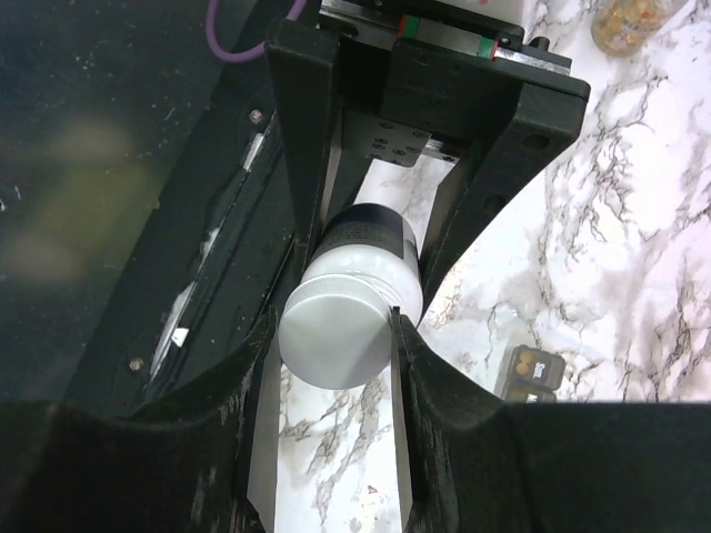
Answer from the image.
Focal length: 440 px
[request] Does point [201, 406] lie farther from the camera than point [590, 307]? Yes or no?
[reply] no
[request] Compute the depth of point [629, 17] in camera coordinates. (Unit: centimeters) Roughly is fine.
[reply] 36 cm
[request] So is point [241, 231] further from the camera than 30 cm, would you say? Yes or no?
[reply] yes
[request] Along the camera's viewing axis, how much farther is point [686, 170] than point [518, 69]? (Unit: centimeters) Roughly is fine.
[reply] 26 cm
